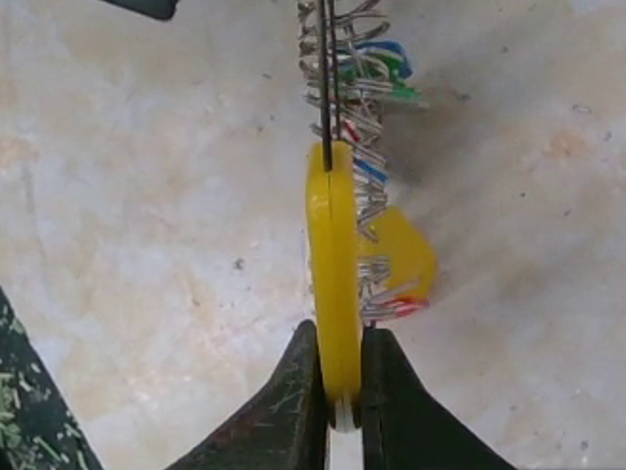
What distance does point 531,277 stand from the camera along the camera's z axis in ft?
0.85

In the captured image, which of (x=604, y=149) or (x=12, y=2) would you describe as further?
(x=12, y=2)

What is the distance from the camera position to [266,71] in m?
0.28

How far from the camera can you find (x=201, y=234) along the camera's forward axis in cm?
28.3

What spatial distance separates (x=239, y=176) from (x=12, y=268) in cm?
9.6

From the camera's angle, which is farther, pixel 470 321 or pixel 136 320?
pixel 136 320

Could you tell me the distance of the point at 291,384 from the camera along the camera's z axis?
0.359 ft

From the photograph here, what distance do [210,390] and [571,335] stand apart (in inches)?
5.20

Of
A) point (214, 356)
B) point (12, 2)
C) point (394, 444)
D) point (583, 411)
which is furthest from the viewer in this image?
point (12, 2)

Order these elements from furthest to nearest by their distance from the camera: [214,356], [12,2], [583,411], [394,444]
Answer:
[12,2] → [214,356] → [583,411] → [394,444]

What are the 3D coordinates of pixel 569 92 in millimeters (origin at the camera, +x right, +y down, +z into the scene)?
(91, -50, 259)

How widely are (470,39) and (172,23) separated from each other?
0.11 m

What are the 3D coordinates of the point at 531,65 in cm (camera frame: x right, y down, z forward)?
(7.8, -6.0, 26.2)

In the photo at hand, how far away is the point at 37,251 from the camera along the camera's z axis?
296 millimetres

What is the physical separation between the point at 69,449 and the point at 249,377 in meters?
0.09

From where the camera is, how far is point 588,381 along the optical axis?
0.831 feet

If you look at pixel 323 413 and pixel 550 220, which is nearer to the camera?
pixel 323 413

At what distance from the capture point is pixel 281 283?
0.28 m

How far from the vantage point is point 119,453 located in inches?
11.25

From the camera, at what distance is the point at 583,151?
0.844 ft

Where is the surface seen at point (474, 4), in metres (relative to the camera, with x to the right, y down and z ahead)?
(0.058, -0.083, 0.267)

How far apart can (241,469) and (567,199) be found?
0.675 ft

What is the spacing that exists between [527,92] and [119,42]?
0.15 meters
